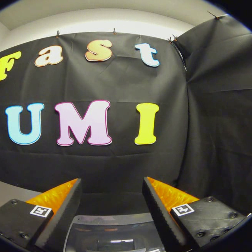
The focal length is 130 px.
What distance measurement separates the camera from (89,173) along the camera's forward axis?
0.762m

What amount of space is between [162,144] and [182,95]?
1.513 feet

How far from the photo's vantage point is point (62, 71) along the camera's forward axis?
2.377ft

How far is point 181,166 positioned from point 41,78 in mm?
1291

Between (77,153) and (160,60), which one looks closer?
(77,153)

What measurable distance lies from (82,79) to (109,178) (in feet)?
2.577

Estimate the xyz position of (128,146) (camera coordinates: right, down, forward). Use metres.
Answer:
(0.015, 0.151, 0.816)

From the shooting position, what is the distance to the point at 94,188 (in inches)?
30.06

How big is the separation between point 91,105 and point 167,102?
20.93 inches

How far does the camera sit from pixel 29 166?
0.678 meters

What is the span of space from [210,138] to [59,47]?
4.382 ft

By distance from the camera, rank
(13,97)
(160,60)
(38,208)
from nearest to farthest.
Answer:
(38,208) → (13,97) → (160,60)

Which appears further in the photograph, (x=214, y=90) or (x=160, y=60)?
(x=160, y=60)

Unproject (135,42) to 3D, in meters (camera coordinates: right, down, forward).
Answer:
(0.107, -0.811, 0.846)

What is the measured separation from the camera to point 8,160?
63.4 centimetres

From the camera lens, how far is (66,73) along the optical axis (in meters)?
0.730

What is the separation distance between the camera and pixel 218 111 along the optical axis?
0.658m

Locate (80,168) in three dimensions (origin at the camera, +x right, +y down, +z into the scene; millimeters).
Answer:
(-294, 323, 752)

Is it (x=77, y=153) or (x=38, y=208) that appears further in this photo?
(x=77, y=153)

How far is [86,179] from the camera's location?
756 mm

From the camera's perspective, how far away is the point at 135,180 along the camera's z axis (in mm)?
818

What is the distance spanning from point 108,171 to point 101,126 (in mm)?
344

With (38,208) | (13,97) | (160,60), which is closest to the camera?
(38,208)
